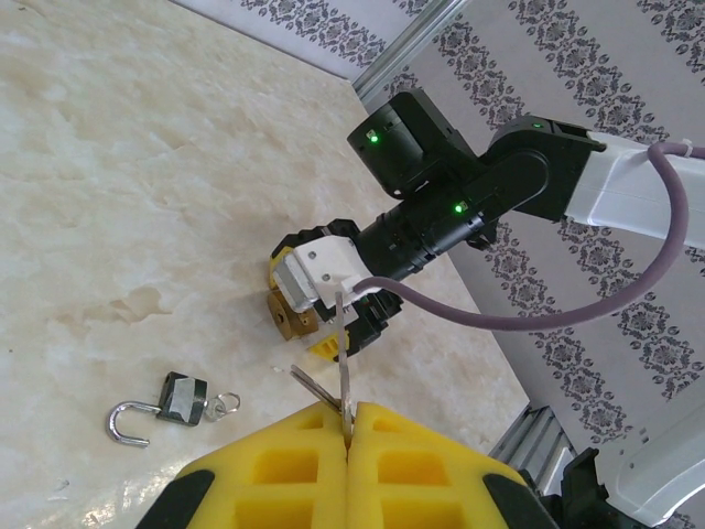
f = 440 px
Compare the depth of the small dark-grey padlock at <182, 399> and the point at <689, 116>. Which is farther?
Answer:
The point at <689, 116>, it's more distant.
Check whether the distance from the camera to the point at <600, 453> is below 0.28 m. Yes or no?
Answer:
no
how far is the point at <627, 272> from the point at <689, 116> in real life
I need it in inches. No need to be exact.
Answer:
The distance is about 10 in.
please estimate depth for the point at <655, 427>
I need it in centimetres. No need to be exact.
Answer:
The point at <655, 427> sits about 39 cm away.
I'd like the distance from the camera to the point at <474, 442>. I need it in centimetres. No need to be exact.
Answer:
Roughly 55 cm.
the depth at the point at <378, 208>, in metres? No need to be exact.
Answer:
Somewhere near 0.69 m.
